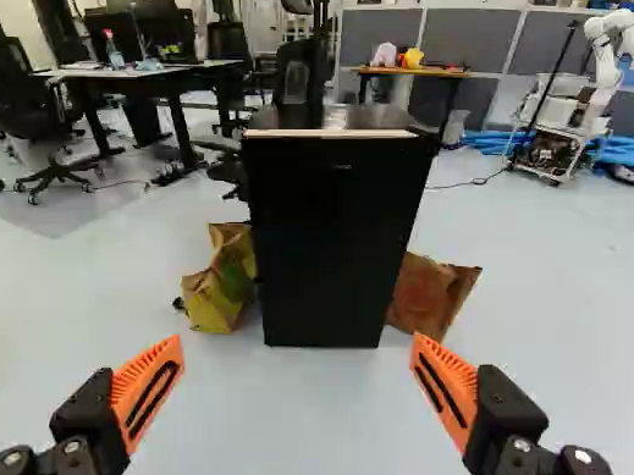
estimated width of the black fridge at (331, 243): 0.44 meters.
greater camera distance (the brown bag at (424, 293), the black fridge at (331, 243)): The brown bag.
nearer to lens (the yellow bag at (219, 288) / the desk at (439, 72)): The yellow bag.
